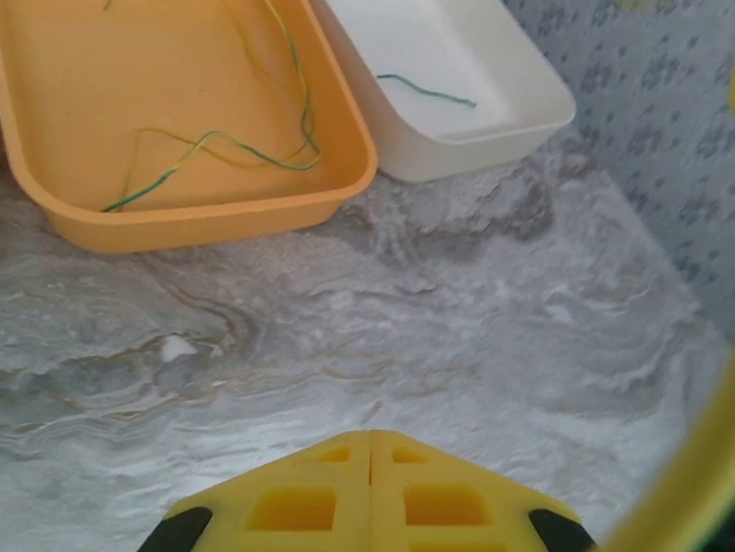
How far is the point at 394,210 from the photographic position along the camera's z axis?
0.48 m

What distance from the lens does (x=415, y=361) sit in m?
0.41

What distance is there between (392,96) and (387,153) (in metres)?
0.12

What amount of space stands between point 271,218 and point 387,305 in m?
0.13

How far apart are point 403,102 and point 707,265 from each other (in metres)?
0.46

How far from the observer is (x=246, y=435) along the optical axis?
33.1cm

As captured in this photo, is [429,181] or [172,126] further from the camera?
[429,181]

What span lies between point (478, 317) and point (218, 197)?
0.823ft

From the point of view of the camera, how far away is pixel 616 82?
2.257 feet

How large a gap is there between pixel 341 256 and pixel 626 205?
420mm

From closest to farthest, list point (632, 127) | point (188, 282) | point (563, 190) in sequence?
point (188, 282), point (563, 190), point (632, 127)

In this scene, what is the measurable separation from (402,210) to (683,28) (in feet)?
1.47

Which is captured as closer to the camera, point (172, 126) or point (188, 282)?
point (188, 282)

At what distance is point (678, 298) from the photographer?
23.34 inches

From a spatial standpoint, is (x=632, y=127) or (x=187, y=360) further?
(x=632, y=127)

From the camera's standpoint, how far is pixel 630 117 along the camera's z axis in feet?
2.25

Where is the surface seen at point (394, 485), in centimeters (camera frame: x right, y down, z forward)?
(0.4, 2.9, 7.0)

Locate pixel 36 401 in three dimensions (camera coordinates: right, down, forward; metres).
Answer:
(-0.197, 0.075, 0.293)

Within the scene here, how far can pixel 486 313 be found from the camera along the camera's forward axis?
463mm

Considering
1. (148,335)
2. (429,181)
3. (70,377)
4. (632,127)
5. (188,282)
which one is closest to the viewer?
(70,377)

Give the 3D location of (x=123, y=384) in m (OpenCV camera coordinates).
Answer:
(-0.156, 0.069, 0.316)

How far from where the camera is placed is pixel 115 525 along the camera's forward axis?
0.28m

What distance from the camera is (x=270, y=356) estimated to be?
14.30 inches
